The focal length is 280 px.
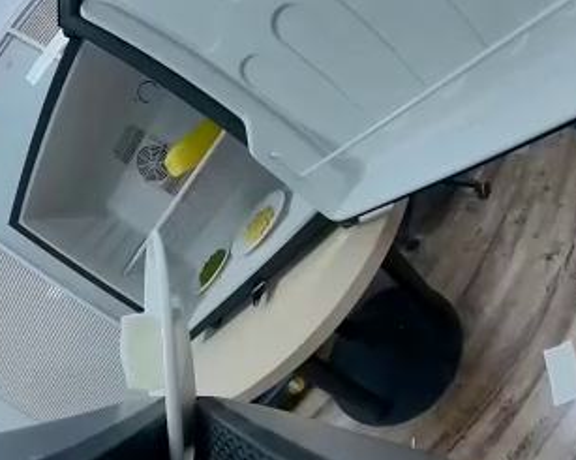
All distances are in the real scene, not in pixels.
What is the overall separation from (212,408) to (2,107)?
1920mm

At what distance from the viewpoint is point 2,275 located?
41.75 inches

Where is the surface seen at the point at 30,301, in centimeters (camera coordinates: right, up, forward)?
(-144.7, -39.5, 113.9)

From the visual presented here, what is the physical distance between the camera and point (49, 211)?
1.438 ft

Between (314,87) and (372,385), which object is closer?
(314,87)

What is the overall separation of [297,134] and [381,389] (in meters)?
0.974

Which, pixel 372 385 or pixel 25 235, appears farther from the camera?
pixel 372 385

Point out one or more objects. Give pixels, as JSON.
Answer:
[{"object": "plate", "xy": [167, 353]}]

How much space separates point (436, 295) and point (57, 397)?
2157 millimetres

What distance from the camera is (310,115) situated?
29.6 cm

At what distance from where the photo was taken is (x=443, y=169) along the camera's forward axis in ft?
0.781

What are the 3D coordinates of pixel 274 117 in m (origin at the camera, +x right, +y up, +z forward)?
(-0.010, 0.120, 0.303)

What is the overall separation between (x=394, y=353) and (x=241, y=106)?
1027mm

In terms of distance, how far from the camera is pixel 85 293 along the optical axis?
4.188 ft

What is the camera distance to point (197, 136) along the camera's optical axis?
445mm

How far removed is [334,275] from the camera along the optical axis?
0.391m

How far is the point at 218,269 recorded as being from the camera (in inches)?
21.92

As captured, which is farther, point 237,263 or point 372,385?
point 372,385
